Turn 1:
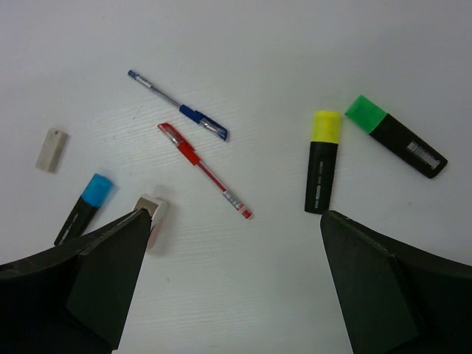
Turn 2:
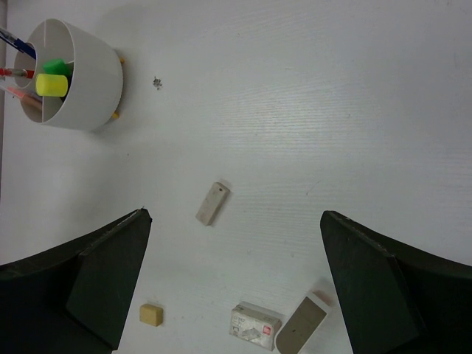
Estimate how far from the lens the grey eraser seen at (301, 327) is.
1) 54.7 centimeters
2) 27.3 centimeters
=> 2
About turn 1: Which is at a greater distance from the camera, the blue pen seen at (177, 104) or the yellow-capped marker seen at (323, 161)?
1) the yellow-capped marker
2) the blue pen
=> 2
